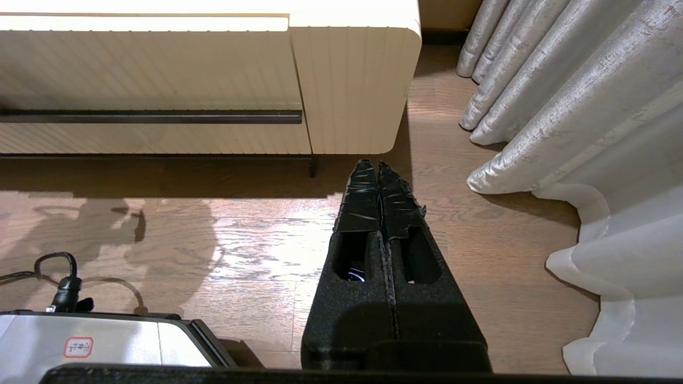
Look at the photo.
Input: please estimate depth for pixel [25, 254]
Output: 29 inches
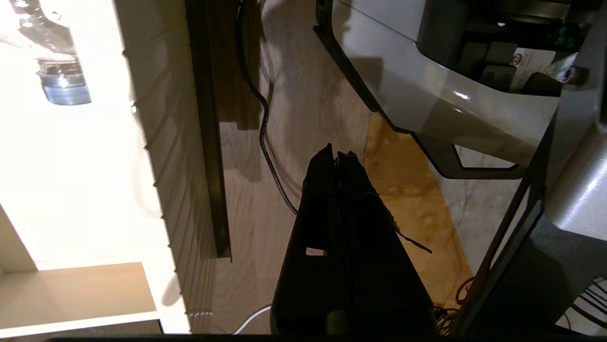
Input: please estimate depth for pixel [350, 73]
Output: 13 inches
